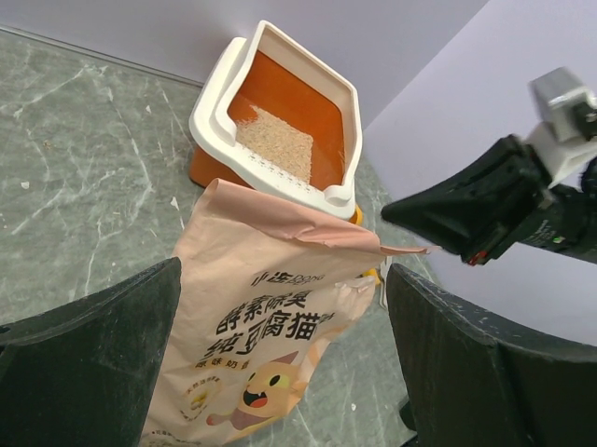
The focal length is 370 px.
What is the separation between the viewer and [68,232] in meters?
0.415

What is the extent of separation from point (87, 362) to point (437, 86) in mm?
992

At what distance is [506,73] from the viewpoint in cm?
79.0

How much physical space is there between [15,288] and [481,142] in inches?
34.69

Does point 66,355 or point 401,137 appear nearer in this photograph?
point 66,355

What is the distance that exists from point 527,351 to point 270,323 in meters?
0.234

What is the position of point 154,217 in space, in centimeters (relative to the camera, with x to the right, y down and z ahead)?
(-19.4, -1.1, 49.5)

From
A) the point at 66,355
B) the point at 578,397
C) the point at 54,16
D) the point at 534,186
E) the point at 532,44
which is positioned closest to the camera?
the point at 578,397

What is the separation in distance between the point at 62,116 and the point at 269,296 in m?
0.445

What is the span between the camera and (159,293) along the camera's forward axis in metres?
0.127

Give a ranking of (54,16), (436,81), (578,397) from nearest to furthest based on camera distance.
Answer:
(578,397)
(54,16)
(436,81)

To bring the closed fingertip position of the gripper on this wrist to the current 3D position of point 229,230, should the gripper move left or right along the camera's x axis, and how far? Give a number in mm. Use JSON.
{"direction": "left", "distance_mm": 31}

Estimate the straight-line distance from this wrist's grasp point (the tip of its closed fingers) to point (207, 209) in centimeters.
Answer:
6.1

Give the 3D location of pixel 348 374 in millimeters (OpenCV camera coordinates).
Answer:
(75, 219, 535)

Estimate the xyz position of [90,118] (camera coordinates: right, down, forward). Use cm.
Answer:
(-30.2, -15.7, 52.9)

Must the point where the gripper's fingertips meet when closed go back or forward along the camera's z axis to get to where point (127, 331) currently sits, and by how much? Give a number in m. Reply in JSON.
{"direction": "back", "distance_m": 0.047}

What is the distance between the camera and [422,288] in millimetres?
111

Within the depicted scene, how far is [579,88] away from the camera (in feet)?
0.792

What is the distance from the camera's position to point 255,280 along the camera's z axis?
218 mm

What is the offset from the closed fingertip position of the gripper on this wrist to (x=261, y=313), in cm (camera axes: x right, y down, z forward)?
(-2.0, 4.5, 11.2)

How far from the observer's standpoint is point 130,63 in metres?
0.657

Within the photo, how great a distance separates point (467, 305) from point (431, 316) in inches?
0.40

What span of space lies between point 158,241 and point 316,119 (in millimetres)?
490

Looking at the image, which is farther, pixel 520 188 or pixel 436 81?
pixel 436 81

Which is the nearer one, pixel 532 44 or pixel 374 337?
pixel 374 337

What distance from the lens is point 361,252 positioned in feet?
0.753

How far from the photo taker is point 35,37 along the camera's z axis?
0.556 m
